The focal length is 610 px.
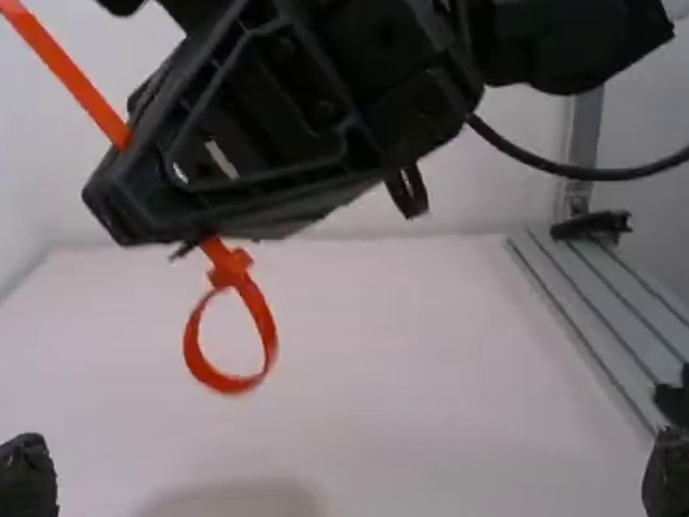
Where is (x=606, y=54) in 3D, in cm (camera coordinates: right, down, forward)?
(10.4, -8.1, 23.7)

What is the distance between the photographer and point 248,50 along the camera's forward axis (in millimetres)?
156

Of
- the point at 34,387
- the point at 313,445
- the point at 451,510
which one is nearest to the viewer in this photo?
the point at 451,510

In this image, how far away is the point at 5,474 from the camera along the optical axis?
83 millimetres

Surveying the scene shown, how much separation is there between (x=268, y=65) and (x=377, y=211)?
0.75m

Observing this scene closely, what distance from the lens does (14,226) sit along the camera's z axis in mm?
829

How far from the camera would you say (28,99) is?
2.731 ft

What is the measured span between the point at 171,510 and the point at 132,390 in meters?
0.19

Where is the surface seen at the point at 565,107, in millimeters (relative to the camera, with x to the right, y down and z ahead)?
(307, -210, 830)

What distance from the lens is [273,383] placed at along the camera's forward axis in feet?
1.93

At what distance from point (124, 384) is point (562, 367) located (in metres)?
0.43

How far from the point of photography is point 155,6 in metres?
0.79

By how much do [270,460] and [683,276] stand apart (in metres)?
0.74

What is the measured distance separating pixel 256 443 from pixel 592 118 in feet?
2.01

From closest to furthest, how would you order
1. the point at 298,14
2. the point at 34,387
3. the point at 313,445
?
1. the point at 298,14
2. the point at 313,445
3. the point at 34,387

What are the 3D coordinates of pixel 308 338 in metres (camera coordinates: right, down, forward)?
(-0.039, 0.087, 0.664)

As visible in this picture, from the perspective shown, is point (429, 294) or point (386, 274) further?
point (386, 274)

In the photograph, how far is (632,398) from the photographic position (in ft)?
1.71

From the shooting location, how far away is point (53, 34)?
80.1 centimetres

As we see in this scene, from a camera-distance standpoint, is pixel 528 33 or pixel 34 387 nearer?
pixel 528 33

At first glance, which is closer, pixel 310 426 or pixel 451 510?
pixel 451 510

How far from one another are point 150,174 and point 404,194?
0.367ft

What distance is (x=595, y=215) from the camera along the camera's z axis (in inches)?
31.78
